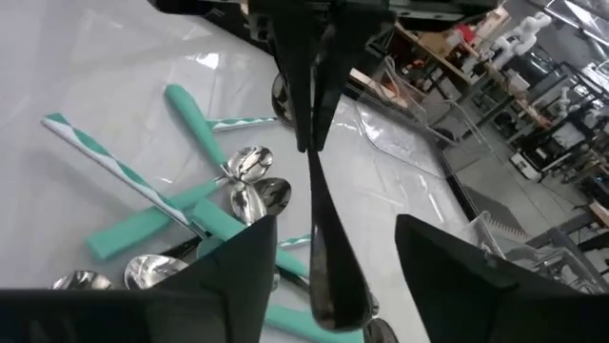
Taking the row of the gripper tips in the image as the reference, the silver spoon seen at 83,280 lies below it.
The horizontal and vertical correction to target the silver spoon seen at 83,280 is 133 mm to the left and 58 mm down.
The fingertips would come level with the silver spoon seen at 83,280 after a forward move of 39 mm.
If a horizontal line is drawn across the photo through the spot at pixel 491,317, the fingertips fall above it.
